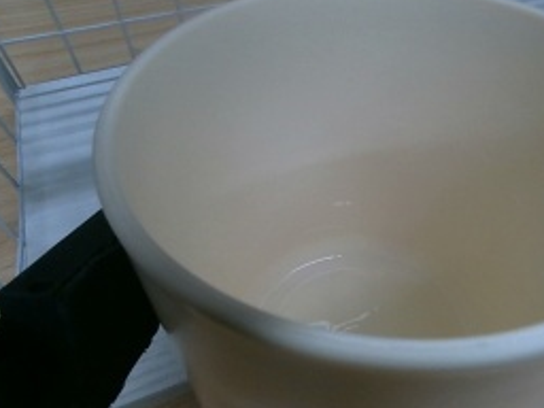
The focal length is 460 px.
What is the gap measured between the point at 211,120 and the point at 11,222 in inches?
5.39

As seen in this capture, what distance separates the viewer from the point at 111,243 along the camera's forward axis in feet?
0.249

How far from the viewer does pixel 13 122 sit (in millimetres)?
227

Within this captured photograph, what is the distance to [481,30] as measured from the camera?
0.297 ft

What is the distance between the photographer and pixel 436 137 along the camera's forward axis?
10.9cm

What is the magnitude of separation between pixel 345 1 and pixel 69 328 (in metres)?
0.079

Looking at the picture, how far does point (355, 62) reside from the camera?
102mm

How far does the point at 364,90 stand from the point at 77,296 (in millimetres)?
74

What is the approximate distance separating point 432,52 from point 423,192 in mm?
38

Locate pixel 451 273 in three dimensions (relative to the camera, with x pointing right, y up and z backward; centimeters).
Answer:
(4.9, -1.9, -12.1)

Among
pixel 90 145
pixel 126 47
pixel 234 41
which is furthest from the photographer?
pixel 126 47

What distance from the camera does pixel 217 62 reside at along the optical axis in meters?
0.092

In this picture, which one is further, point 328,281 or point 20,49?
point 20,49

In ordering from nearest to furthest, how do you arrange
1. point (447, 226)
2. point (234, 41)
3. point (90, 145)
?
point (234, 41) < point (447, 226) < point (90, 145)

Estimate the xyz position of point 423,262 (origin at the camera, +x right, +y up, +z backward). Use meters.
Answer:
(0.044, -0.017, -0.129)

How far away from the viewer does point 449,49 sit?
3.76 inches

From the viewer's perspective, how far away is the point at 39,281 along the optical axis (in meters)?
0.068

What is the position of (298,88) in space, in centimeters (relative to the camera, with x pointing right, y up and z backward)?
(0.6, 2.6, -10.4)

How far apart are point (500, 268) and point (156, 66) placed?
3.36 inches

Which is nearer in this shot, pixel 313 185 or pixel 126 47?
pixel 313 185

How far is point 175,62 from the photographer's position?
0.085 m
